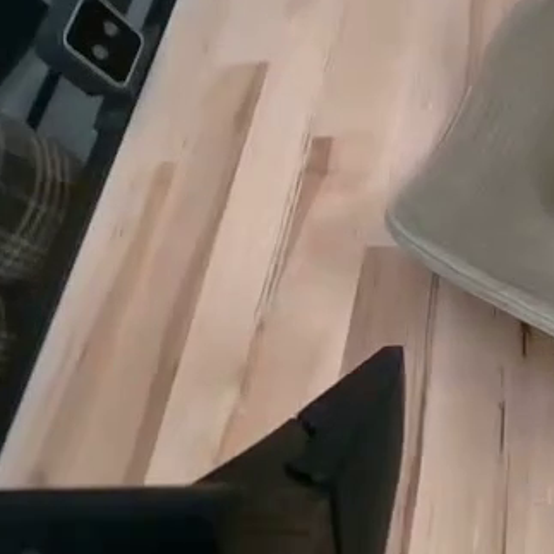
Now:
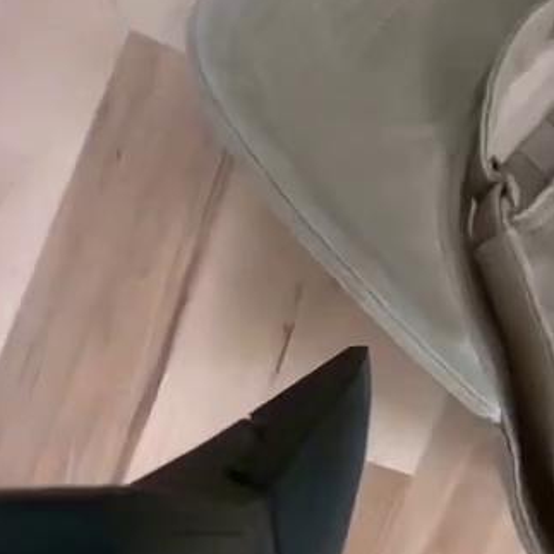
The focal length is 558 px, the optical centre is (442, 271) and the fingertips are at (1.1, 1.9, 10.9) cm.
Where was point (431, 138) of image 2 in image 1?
[553, 221]
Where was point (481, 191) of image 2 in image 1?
out of view
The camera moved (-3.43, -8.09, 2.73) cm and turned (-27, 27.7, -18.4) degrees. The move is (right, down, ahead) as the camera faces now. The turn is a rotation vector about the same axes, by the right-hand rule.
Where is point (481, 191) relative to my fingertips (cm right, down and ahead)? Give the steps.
Match in image 1: out of view, so can't triangulate
Estimated depth ≈ 16.2 cm
Right of the camera = (x − centre x) × depth ÷ focal length = (481 − 442) × 16.2 ÷ 558 = 1.1 cm
Down from the camera = (y − centre y) × depth ÷ focal length = (191 − 271) × 16.2 ÷ 558 = -2.3 cm
Offset = (right, down, depth) − fingertips = (1.1, -2.3, 16.2) − (1.1, 1.9, 10.9) = (0.0, -4.2, 5.3) cm
If I closed now, would that point be between the fingertips? no
